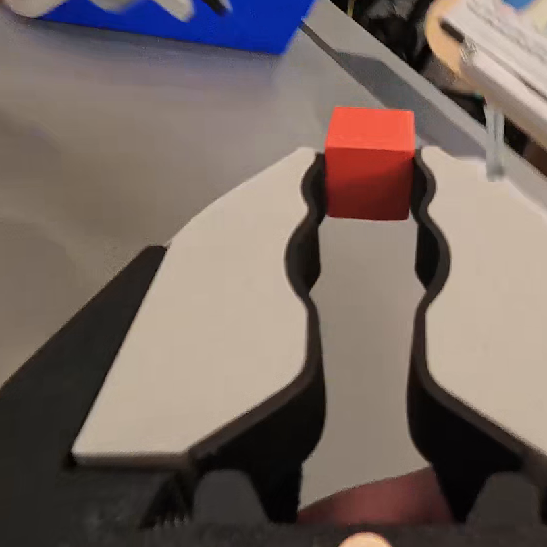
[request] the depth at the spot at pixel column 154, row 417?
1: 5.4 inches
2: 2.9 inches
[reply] 2: 2.9 inches
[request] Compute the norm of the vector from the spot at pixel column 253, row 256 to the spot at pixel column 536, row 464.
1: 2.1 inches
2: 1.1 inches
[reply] 1: 2.1 inches
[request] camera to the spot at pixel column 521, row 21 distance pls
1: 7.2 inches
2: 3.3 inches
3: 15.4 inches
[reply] 3: 15.4 inches
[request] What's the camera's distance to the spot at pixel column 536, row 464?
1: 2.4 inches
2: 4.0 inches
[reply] 1: 2.4 inches
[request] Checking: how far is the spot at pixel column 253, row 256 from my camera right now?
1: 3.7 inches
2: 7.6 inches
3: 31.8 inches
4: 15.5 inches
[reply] 1: 3.7 inches
